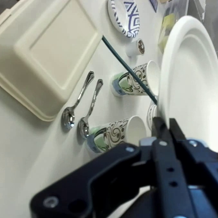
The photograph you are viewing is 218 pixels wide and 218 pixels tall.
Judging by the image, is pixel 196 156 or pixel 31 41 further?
pixel 31 41

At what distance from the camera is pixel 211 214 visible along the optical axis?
8.0 cm

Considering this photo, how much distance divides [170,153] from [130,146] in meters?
0.021

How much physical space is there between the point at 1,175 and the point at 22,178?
0.037 metres

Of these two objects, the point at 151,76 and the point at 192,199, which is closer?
the point at 192,199

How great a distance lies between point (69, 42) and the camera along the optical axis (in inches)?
14.99

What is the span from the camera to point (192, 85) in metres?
0.236

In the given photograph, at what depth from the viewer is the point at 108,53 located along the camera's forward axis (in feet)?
2.004

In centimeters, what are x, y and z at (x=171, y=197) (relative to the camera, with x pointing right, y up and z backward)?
(2.1, -3.0, -7.8)

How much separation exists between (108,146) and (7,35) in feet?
0.849

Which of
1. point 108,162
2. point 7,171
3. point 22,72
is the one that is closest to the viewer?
point 108,162

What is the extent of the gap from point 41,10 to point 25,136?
0.635 ft

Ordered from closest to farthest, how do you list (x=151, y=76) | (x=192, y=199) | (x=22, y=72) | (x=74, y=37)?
(x=192, y=199) → (x=22, y=72) → (x=74, y=37) → (x=151, y=76)

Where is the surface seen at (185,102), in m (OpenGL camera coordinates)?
(0.073, 0.006, -0.223)

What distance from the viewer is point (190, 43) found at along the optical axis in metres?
0.224

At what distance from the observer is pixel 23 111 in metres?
0.384

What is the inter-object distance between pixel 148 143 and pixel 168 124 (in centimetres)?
2.5

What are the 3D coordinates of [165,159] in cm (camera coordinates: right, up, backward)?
(2.5, -2.3, -10.5)

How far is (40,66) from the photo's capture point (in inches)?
12.79

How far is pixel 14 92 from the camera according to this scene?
32.7 cm

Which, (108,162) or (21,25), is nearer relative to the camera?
(108,162)

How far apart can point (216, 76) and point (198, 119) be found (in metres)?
0.054

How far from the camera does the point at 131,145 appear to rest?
4.87 inches
